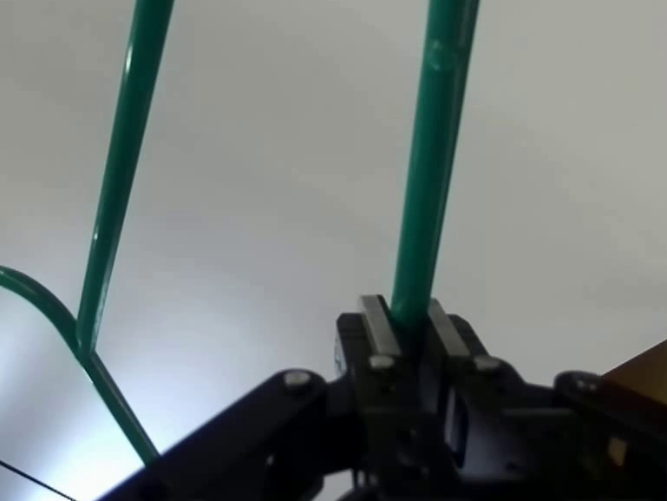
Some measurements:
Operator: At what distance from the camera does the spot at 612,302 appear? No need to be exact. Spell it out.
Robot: Four hundred ninety-one millimetres
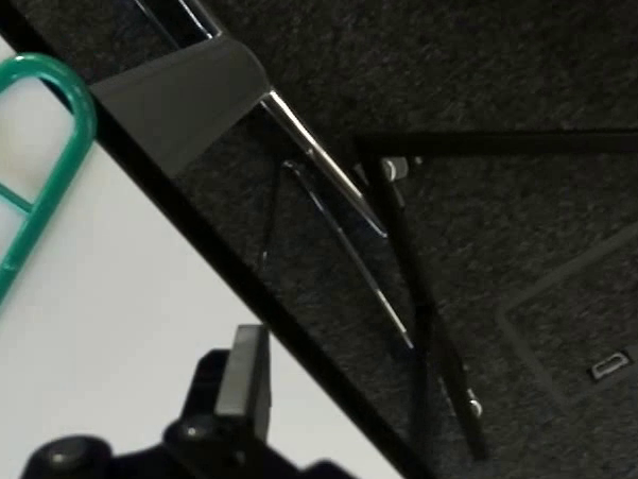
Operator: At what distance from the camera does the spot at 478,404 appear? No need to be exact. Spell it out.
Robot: One thousand one hundred eighty-seven millimetres
